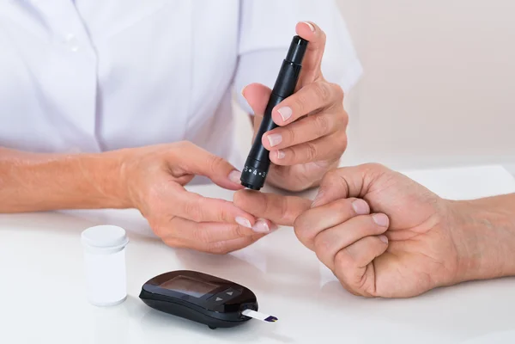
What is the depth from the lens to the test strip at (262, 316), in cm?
78.5
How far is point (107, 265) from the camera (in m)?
0.815
